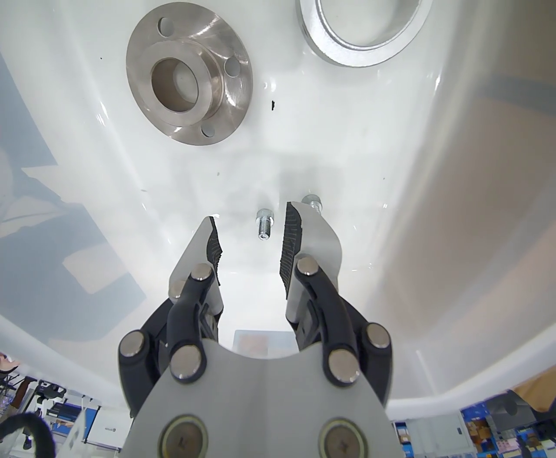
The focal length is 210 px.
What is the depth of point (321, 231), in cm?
10.0
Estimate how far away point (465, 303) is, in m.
0.09
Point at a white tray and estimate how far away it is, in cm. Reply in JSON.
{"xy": [434, 165], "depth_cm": 11.3}
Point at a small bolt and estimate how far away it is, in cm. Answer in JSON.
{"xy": [264, 224], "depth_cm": 14.1}
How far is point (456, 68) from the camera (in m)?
0.09
